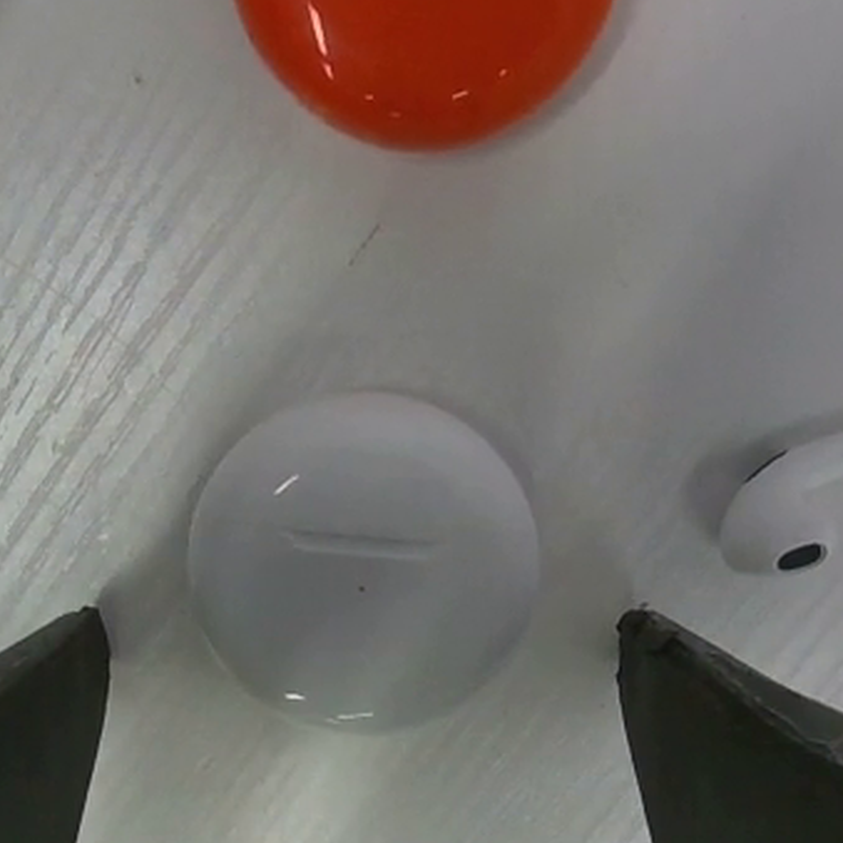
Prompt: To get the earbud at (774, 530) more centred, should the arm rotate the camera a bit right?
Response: yes

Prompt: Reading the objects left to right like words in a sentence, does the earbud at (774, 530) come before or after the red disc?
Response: after

